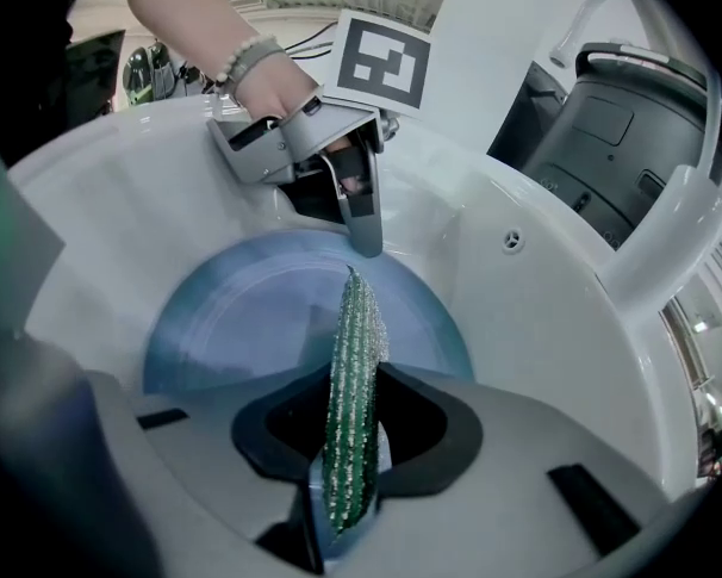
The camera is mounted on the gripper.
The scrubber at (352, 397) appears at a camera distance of 0.078 metres.
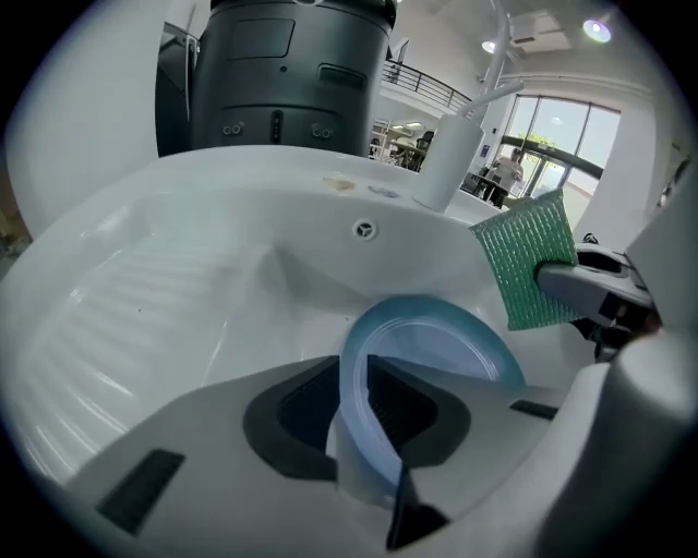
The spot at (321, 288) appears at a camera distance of 0.213 metres.
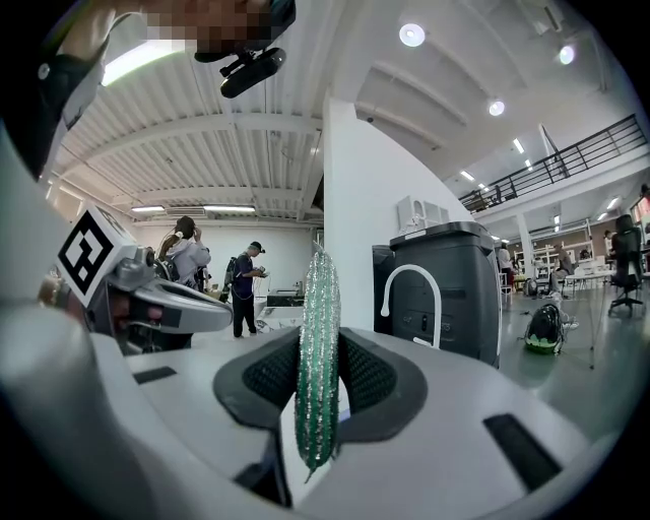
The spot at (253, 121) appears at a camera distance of 1.442 metres.
